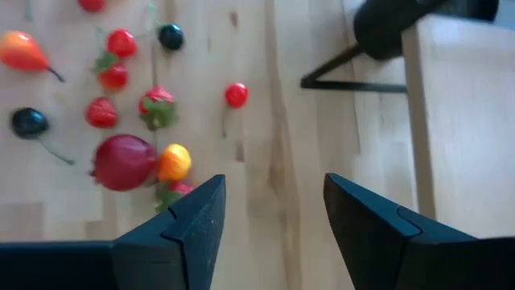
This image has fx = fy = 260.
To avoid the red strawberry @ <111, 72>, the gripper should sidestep right.
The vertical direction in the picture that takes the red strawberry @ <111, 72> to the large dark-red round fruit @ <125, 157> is down.
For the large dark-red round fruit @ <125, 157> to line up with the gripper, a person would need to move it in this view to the right.
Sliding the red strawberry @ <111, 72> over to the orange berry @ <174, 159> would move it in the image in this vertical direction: down.
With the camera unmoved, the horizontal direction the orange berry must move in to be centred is right.
